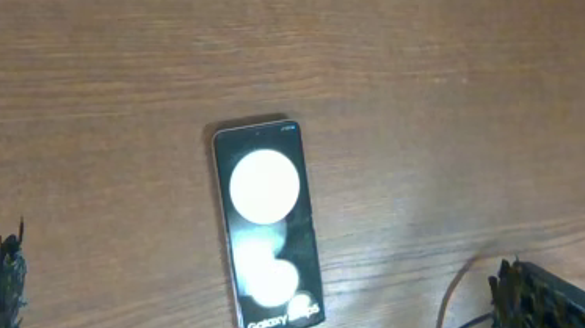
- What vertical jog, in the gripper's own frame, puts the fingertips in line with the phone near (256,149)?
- 131 mm down
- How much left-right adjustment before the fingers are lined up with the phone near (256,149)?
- 10 mm left
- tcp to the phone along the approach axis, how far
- 265 mm
